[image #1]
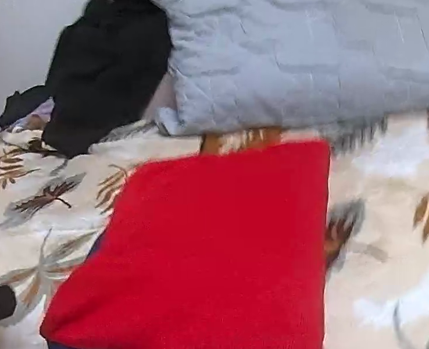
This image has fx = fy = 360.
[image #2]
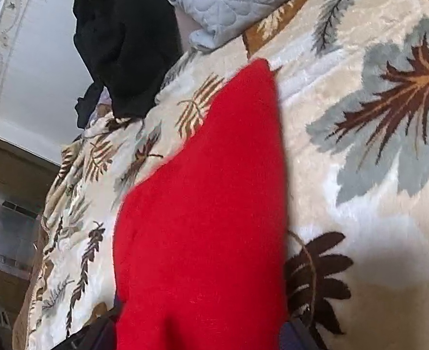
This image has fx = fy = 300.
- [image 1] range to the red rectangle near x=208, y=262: 9 inches
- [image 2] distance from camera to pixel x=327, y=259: 6 inches
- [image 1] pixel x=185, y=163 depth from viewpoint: 15 inches
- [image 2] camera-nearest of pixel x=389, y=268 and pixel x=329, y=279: pixel x=389, y=268
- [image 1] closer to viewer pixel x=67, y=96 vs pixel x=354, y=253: pixel x=354, y=253
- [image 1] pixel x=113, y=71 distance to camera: 25 inches
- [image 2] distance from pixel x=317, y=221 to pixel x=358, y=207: 1 inch
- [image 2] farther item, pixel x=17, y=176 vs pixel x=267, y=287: pixel x=17, y=176
